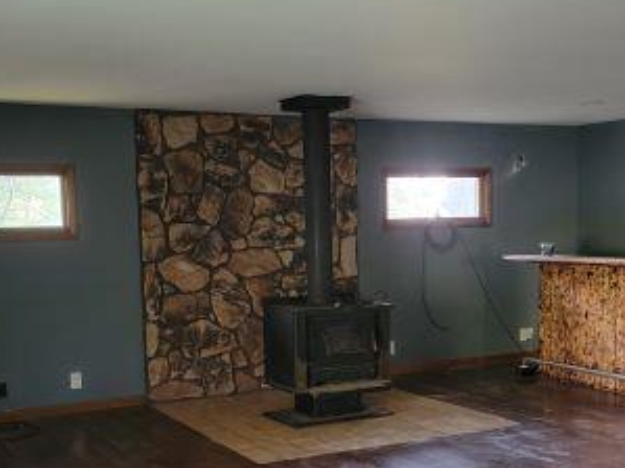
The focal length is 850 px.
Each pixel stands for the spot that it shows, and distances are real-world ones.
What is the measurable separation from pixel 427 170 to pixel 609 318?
207 cm

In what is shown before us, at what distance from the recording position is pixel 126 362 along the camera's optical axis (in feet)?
21.0

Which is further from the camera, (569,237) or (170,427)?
(569,237)

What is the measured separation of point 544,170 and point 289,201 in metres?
2.75

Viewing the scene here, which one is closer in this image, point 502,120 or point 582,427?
point 582,427

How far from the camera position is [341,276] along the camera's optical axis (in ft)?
23.7

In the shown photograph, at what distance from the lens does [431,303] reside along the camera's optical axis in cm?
763

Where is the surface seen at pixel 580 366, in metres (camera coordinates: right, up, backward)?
(2.20, -1.10, -6.90)

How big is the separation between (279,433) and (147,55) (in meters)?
2.54

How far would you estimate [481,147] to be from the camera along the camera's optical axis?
7945 mm

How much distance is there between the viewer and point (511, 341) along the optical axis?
8079 millimetres

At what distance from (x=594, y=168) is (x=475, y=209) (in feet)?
4.31

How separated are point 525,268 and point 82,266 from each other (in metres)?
4.19

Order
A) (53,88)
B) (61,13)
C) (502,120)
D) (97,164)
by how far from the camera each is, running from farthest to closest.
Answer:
(502,120) → (97,164) → (53,88) → (61,13)

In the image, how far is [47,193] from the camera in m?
6.20

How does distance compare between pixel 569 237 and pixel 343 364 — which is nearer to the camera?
pixel 343 364

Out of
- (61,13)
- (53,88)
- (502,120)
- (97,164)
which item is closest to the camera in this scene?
(61,13)

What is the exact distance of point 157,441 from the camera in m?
5.33

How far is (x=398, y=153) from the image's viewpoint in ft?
24.6

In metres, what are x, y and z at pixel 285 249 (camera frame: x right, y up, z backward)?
(-0.22, -0.14, -7.02)

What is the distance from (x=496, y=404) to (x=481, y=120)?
2.69 metres

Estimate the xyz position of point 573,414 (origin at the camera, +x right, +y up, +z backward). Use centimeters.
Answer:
(182, -126, -582)

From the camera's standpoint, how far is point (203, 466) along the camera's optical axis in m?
4.76
